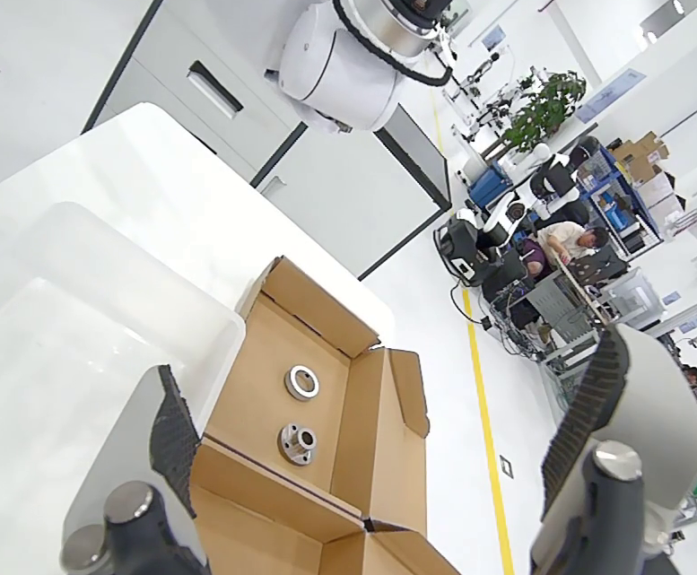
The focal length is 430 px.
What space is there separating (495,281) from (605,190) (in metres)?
1.808

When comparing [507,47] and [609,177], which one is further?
[507,47]

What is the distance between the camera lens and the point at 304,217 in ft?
3.821

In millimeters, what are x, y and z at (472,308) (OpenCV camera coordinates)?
(1015, 174, 3599)

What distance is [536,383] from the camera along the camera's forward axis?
3.773 meters

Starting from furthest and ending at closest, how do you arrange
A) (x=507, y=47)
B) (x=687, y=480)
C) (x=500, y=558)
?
(x=507, y=47) > (x=500, y=558) > (x=687, y=480)

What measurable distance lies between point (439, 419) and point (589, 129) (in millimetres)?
3782

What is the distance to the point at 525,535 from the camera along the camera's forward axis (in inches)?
84.63

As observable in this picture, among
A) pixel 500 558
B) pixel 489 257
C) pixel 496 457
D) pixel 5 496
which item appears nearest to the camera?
pixel 5 496

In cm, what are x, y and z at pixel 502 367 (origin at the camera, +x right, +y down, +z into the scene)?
(122.2, 64.6, 337.0)

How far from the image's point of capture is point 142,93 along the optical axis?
109.3cm

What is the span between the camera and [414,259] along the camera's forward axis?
3.339 metres

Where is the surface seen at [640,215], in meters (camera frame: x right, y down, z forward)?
(3.180, -0.821, 4.504)

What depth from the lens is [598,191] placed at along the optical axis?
14.024 ft

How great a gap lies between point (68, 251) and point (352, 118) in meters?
0.297

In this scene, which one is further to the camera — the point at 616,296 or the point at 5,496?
the point at 616,296

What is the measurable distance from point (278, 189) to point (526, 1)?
6987 mm

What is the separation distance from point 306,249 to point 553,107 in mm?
5033

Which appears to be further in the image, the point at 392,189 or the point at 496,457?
the point at 496,457

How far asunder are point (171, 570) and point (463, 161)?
576.4 cm

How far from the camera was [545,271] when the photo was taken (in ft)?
14.055

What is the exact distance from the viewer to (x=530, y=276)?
4.138m

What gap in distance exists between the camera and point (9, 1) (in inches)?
83.03
